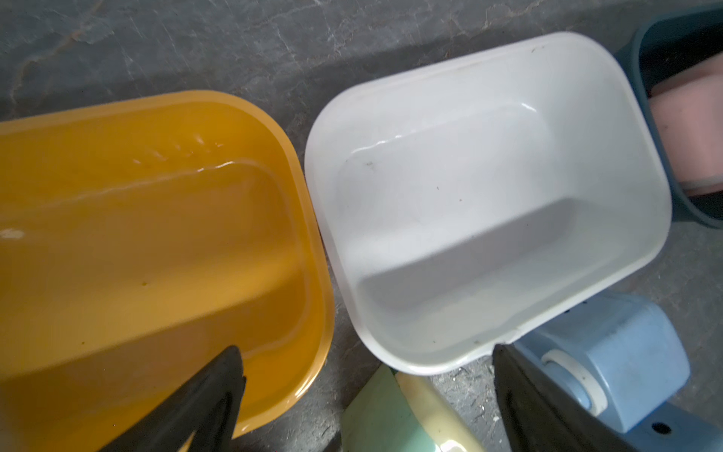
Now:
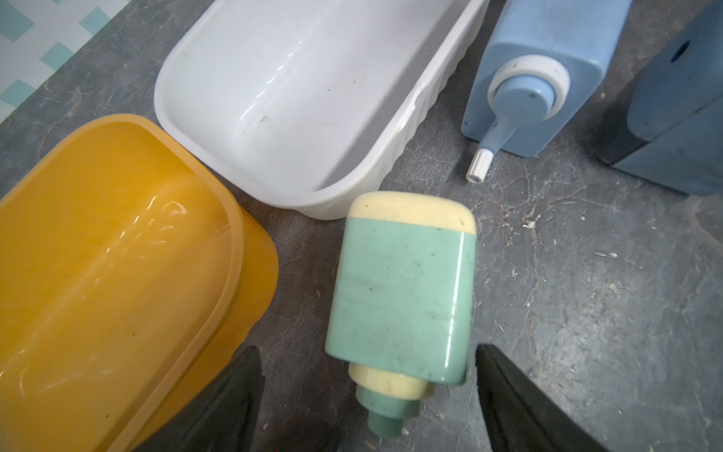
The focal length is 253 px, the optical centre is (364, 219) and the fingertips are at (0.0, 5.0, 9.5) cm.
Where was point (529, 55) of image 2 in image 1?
[597, 382]
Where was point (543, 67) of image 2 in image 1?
[597, 398]
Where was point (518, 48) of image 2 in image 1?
[595, 372]
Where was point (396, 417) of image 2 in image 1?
out of view
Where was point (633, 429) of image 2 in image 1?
out of view
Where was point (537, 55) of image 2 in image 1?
[601, 387]
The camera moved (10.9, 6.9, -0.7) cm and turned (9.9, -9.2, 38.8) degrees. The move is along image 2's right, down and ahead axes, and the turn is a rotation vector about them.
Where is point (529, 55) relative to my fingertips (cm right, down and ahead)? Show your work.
Same point in image 1: (597, 382)
Lens distortion: small
With the camera's turn undone = (597, 382) rotated by (-9.9, 9.2, -38.8) degrees = (801, 224)
Disparity in x = 801 − 529 = 272 px
Pixels from centre = 801 − 364 = 437 px
Depth = (focal length × move right − pixels from centre × move ahead) / disparity = (253 × 10.9 − 437 × (-0.7)) / 272 = (2757.7 − (-305.9)) / 272 = 3063.6 / 272 = 11.3 cm
Right of the camera ≈ 7.4 cm
Down from the camera ≈ -6.9 cm
Offset = (right, down, depth) − fingertips = (7.4, -6.9, 11.3) − (0.0, 5.0, 9.5) = (7.4, -11.9, 1.8) cm
Would the fingertips close on that exact spot? no
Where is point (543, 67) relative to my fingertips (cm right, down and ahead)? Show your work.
Same point in image 1: (597, 398)
Lens distortion: small
With the camera's turn undone = (597, 398) rotated by (-9.9, 9.2, -38.8) degrees = (822, 241)
Disparity in x = 822 − 543 = 279 px
Pixels from centre = 822 − 364 = 458 px
Depth = (focal length × move right − pixels from centre × move ahead) / disparity = (253 × 10.9 − 458 × (-0.7)) / 279 = (2757.7 − (-320.6)) / 279 = 3078.3 / 279 = 11.0 cm
Right of the camera ≈ 7.8 cm
Down from the camera ≈ -6.2 cm
Offset = (right, down, depth) − fingertips = (7.8, -6.2, 11.0) − (0.0, 5.0, 9.5) = (7.8, -11.2, 1.5) cm
Would the fingertips close on that exact spot? no
